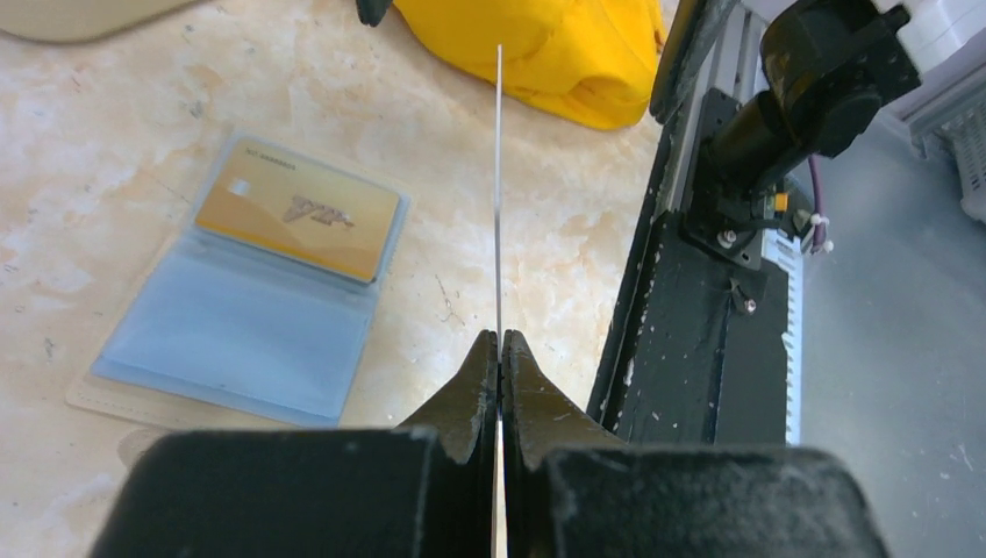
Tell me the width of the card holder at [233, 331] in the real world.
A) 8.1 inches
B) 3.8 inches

B)

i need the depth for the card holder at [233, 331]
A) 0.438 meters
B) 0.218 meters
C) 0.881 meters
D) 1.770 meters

B)

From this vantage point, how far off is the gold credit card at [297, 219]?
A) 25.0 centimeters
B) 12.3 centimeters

A)

